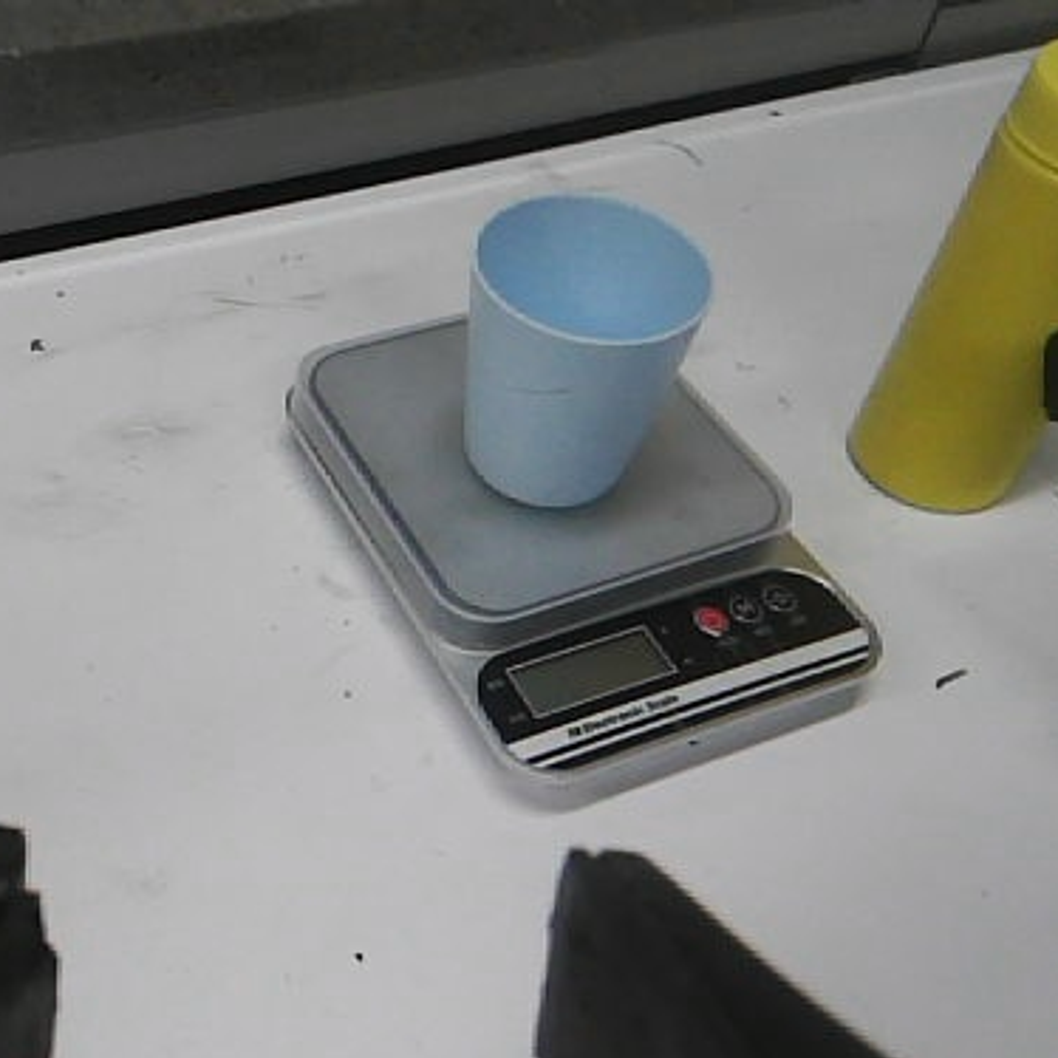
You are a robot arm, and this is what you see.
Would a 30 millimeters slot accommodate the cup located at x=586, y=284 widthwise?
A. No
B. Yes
A. No
